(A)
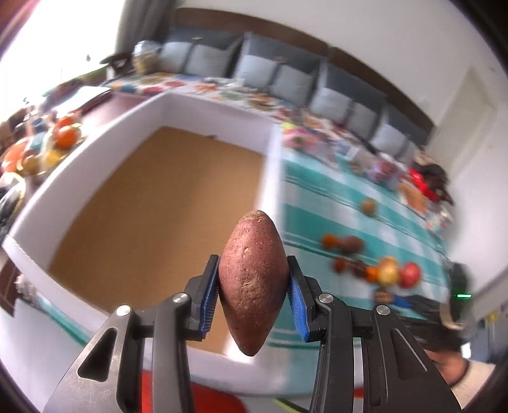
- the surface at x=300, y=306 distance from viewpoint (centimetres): 7.6
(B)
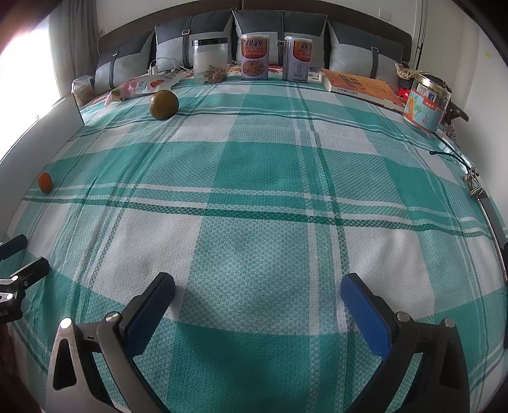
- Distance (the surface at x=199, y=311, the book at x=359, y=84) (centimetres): 54.0
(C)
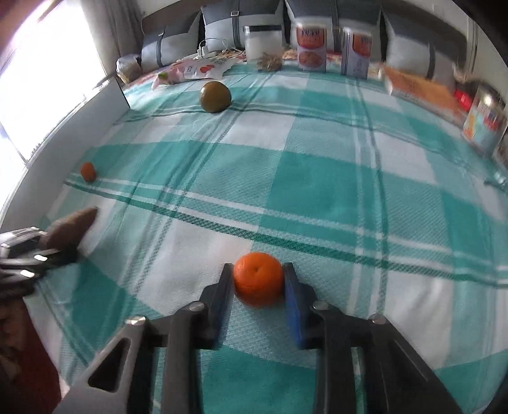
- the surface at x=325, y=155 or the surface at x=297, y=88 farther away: surface at x=297, y=88
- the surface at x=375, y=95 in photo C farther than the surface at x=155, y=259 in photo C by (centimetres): 11.5
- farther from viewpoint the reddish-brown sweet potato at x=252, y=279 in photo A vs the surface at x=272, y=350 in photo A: surface at x=272, y=350 in photo A
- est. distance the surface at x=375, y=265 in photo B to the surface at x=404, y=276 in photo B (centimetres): 2.8
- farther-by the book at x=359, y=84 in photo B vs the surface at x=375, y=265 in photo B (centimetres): 23.5
